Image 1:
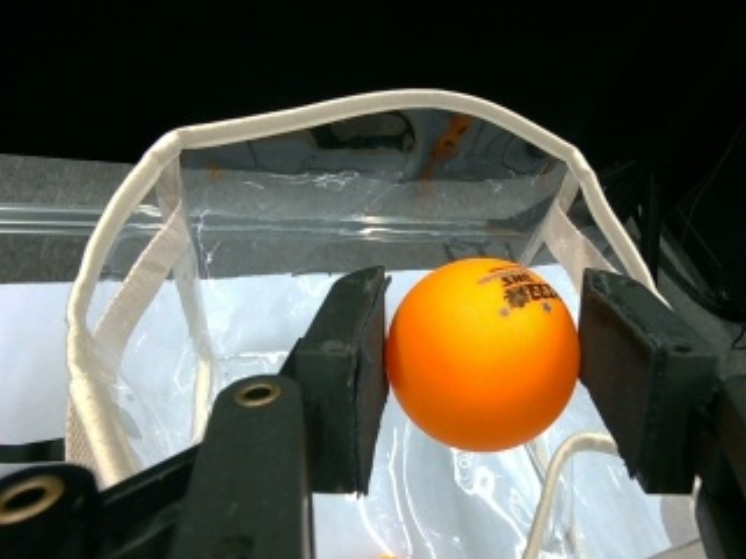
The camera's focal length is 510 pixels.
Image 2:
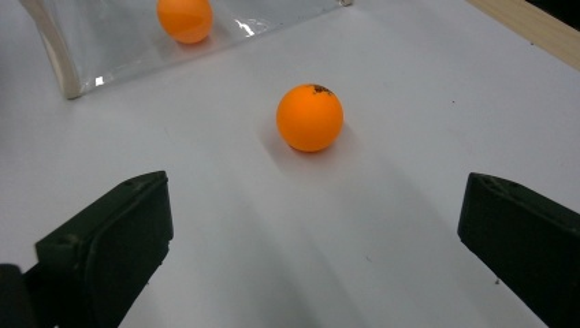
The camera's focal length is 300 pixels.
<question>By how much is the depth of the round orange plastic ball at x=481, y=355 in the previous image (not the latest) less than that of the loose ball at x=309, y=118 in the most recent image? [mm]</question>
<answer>85</answer>
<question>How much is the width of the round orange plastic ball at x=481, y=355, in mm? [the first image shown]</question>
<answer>33</answer>
